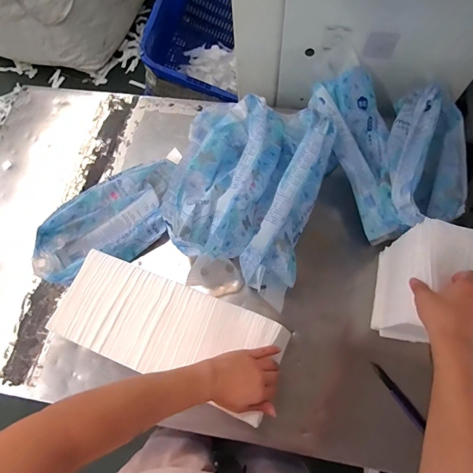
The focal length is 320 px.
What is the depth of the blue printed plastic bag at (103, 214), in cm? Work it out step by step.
Endpoints: (32, 261), (166, 190)
Real size: about 31.7 cm
Size in the image = sqrt((166 - 32)^2 + (261 - 190)^2) = 152 px
Distance from the camera = focal length * real size / size in the image = 320 * 31.7 / 152 = 66.7 cm
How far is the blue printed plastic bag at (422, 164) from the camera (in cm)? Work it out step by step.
Endpoints: (431, 85), (444, 221)
Real size: about 25.0 cm
Size in the image = sqrt((444 - 431)^2 + (221 - 85)^2) = 137 px
Distance from the camera = focal length * real size / size in the image = 320 * 25.0 / 137 = 58.4 cm
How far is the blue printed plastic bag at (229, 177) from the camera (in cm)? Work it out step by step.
Endpoints: (253, 95), (193, 256)
Real size: about 33.8 cm
Size in the image = sqrt((253 - 193)^2 + (256 - 95)^2) = 172 px
Distance from the camera = focal length * real size / size in the image = 320 * 33.8 / 172 = 62.9 cm
